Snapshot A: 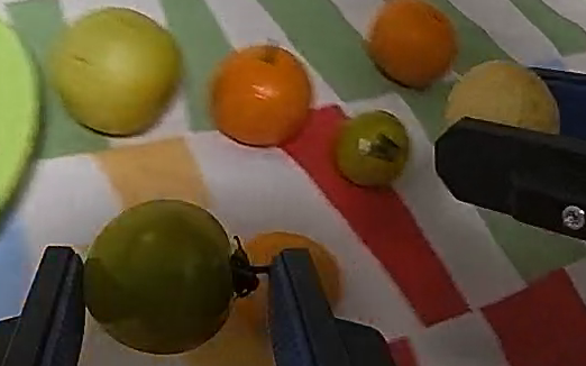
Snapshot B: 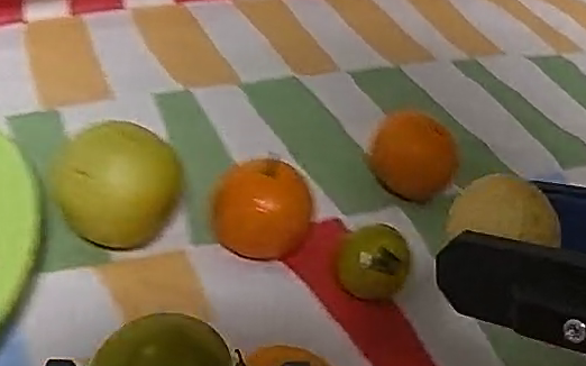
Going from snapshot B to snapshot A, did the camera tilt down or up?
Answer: down
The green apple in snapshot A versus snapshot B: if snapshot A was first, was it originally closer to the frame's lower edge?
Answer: no
